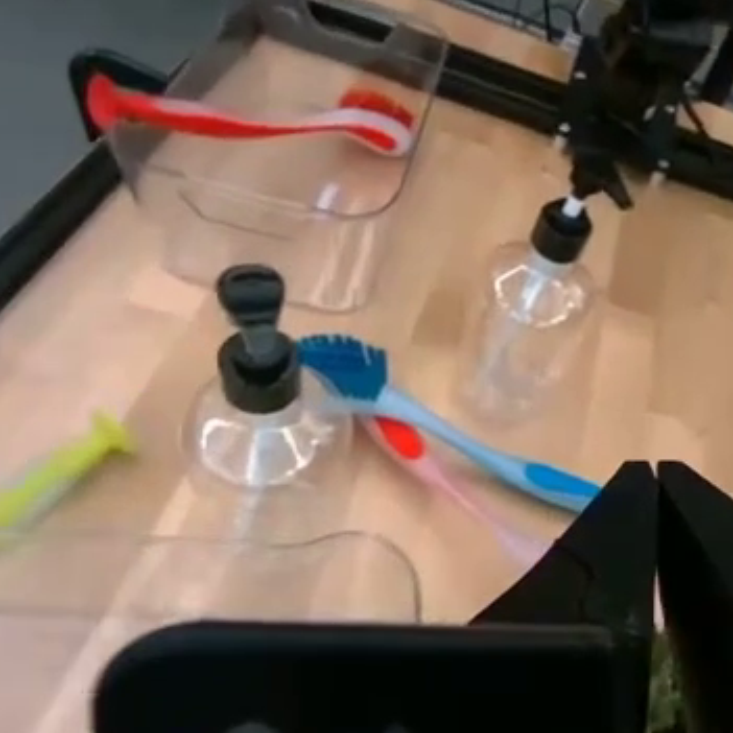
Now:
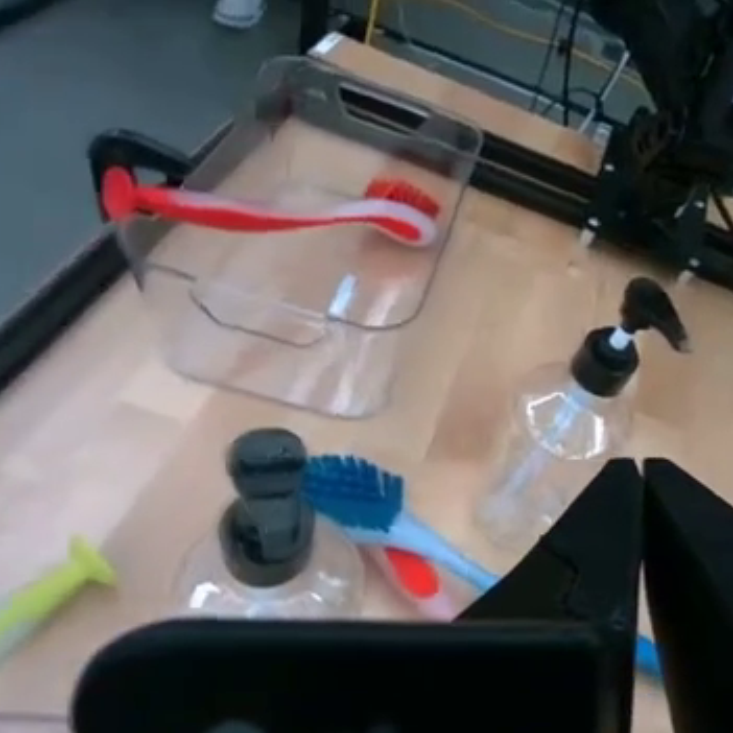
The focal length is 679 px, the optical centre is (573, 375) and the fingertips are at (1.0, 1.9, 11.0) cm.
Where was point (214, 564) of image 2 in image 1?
[217, 403]
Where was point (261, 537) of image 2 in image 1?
[254, 360]
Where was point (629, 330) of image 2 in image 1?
[580, 197]
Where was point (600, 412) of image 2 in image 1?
[561, 279]
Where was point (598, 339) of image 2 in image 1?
[553, 211]
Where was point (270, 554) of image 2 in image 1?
[263, 374]
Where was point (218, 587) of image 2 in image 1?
[221, 420]
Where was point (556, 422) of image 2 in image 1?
[524, 295]
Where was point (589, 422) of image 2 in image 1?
[553, 291]
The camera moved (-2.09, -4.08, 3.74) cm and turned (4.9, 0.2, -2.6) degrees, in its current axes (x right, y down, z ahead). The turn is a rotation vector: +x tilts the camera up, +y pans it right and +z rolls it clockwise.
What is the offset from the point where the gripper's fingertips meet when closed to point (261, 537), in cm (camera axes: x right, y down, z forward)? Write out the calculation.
Same point in image 1: (254, 360)
Lens distortion: small
Corrected for the turn = (254, 360) rotated by (-4.9, -0.2, 2.6) degrees = (251, 404)
Parallax in y = 404 - 537 = -133 px
Pixels from centre = 404 - 375 = 29 px
Depth = (focal length × move down - pixels from centre × move ahead) / parallax = (679 × (-4.08) - 29 × 3.74) / (-133) = (-2770.32 - 108.46) / (-133) = -2878.78 / (-133) = 21.6 cm
Right of the camera = (x - centre x) × depth / focal length = (261 - 573) × 21.6 / 679 = -9.9 cm
Down from the camera = (y - centre y) × depth / focal length = (537 - 375) × 21.6 / 679 = 5.2 cm
Offset = (right, down, depth) - fingertips = (-9.9, 5.2, 21.6) - (1.0, 1.9, 11.0) = (-10.9, 3.3, 10.6) cm
Between the fingers? no
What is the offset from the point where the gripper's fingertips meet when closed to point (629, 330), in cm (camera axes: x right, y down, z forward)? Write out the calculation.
Same point in image 1: (580, 197)
Lens distortion: small
Corrected for the turn = (580, 197) rotated by (-4.9, -0.2, 2.6) degrees = (584, 258)
Parallax in y = 258 - 330 = -72 px
Pixels from centre = 258 - 375 = -117 px
Depth = (focal length × move down - pixels from centre × move ahead) / parallax = (679 × (-4.08) - (-117) × 3.74) / (-72) = (-2770.32 - (-437.58)) / (-72) = -2332.74 / (-72) = 32.4 cm
Right of the camera = (x - centre x) × depth / focal length = (629 - 573) × 32.4 / 679 = 2.7 cm
Down from the camera = (y - centre y) × depth / focal length = (330 - 375) × 32.4 / 679 = -2.1 cm
Offset = (right, down, depth) - fingertips = (2.7, -2.1, 32.4) - (1.0, 1.9, 11.0) = (1.7, -4.0, 21.4) cm
Between the fingers? no
